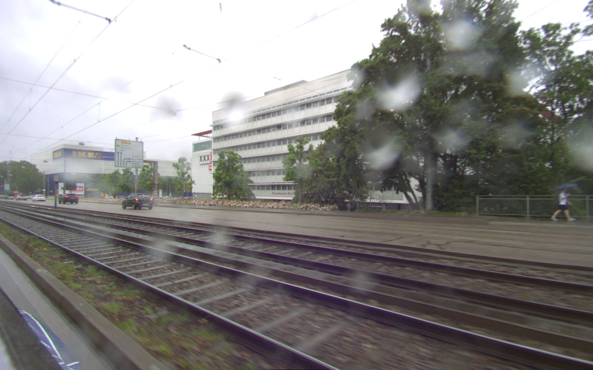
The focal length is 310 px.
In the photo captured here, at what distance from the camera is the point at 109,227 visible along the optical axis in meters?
14.6

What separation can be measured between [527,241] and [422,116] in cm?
1191

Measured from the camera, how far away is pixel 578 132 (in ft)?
70.0

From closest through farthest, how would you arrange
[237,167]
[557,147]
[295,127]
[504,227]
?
[504,227], [557,147], [237,167], [295,127]

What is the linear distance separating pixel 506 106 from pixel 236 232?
1705 centimetres

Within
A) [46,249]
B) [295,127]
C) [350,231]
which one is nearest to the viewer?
[46,249]

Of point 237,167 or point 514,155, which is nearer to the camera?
point 514,155

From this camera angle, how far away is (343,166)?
80.6 feet

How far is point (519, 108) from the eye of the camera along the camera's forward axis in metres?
16.8

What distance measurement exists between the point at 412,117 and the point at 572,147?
9235mm

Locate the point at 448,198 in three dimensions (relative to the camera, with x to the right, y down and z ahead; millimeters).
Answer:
(10307, 927, 20313)

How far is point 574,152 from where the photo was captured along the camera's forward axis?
57.4 feet

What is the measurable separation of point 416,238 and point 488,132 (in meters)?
12.0

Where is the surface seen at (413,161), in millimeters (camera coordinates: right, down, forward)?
(8359, -1531, 21148)

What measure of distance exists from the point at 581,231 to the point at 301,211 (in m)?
18.8

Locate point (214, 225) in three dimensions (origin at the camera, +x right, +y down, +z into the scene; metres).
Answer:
(-3.32, 1.73, 13.27)

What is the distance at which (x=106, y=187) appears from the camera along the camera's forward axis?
69.6 m

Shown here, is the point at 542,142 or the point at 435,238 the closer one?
the point at 435,238

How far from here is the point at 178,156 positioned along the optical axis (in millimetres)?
42782

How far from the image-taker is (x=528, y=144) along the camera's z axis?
16.4 meters

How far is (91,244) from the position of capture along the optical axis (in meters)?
10.2

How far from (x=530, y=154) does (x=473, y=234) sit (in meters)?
9.93

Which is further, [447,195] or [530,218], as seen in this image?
[447,195]
